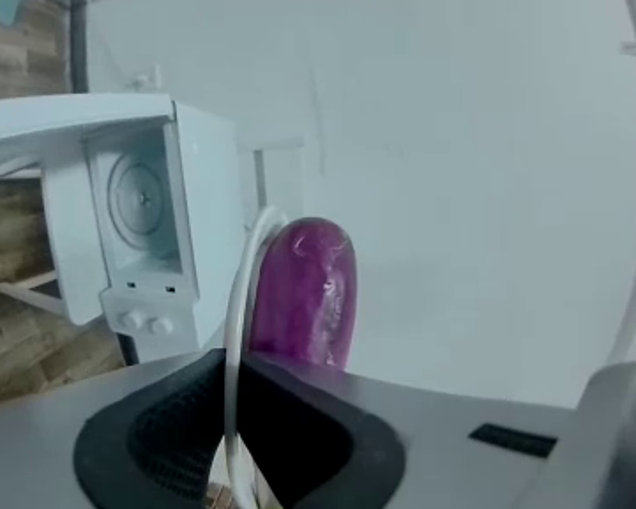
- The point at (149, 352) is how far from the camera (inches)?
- approximately 36.9in
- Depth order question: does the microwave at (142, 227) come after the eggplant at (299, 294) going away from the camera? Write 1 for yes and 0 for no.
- 1
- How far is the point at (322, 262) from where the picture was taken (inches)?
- approximately 4.6in
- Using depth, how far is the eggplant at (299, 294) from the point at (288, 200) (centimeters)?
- approximately 60.2cm
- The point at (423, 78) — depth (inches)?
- approximately 24.2in
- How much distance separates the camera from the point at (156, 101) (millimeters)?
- approximately 289mm
